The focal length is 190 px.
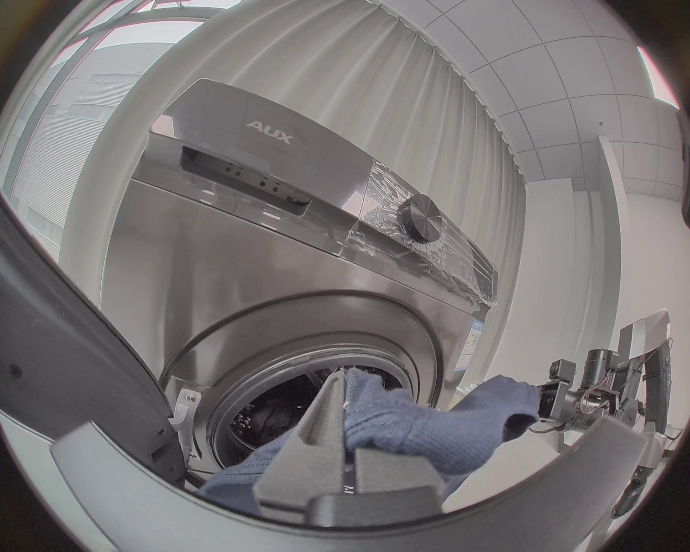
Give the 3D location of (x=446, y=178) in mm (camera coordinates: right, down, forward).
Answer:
(619, -583, 965)

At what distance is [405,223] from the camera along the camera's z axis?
198 mm

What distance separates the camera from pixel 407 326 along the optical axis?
9.60 inches

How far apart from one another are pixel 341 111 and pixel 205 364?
0.947 meters

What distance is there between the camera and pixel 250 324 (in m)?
0.161

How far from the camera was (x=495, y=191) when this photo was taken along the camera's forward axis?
1299mm

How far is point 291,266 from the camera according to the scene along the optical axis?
0.163 metres

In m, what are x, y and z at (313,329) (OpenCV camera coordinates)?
(-0.032, 0.056, 0.190)

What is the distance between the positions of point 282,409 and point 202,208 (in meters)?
0.498

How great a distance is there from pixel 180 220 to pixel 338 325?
0.181m

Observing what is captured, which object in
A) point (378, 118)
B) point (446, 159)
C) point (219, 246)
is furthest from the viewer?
point (446, 159)

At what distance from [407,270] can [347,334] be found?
0.104m

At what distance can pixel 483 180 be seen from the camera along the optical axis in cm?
117.9

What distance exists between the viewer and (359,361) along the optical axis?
0.690 feet

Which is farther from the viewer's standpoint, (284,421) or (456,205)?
(456,205)

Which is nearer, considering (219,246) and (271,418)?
(219,246)

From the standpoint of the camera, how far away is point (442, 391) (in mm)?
309

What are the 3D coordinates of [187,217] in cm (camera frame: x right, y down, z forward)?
(-12.8, -4.7, 12.1)

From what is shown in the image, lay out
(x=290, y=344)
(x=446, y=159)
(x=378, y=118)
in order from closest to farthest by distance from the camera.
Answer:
(x=290, y=344)
(x=378, y=118)
(x=446, y=159)

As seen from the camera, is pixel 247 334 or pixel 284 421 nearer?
pixel 247 334

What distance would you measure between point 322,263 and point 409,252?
103mm

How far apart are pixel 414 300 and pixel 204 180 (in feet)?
0.839

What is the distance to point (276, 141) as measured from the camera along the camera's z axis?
0.136m
